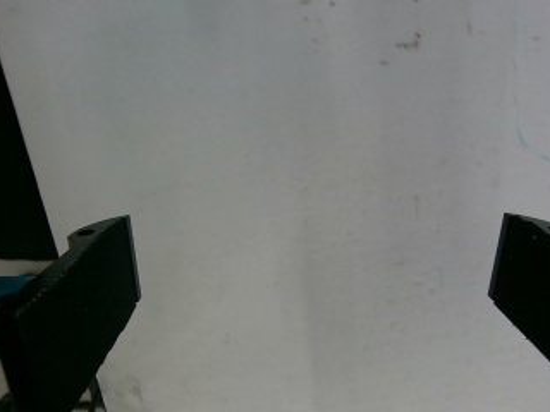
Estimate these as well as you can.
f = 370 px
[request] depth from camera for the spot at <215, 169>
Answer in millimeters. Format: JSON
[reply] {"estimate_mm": 232}
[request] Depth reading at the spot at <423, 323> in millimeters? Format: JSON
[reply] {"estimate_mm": 255}
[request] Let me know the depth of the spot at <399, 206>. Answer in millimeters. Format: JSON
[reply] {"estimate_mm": 237}
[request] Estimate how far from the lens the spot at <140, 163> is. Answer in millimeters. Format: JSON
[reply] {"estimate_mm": 232}
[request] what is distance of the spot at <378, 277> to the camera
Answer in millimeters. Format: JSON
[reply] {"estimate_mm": 247}
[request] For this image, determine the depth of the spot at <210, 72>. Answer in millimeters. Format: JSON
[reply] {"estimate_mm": 219}
